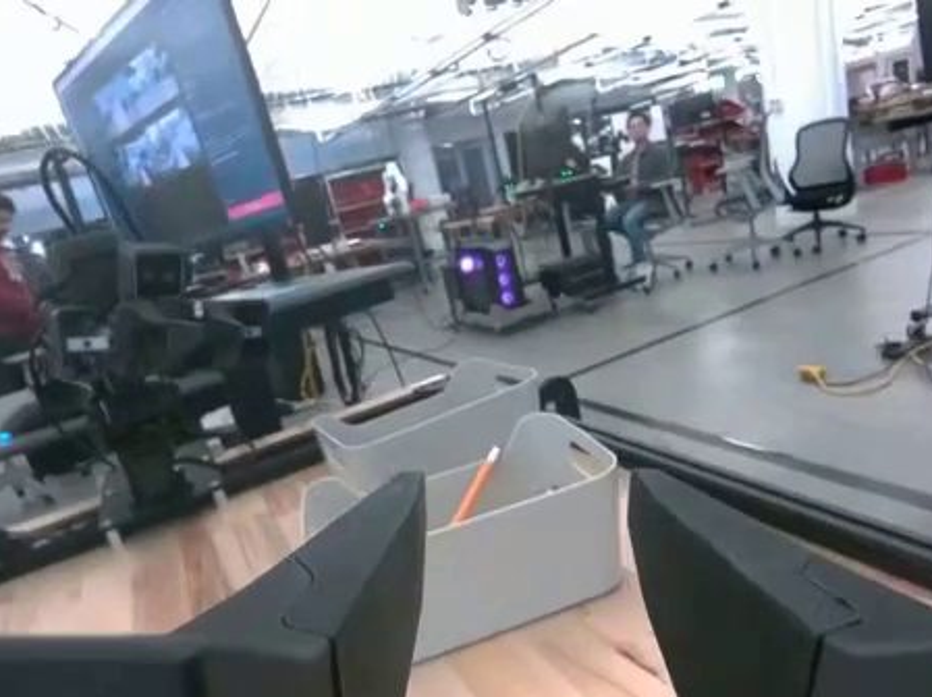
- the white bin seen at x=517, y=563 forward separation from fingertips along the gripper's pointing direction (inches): 9.2
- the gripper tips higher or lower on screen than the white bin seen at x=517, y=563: higher
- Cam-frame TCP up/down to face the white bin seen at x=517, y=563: down
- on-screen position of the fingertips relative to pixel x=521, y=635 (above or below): above
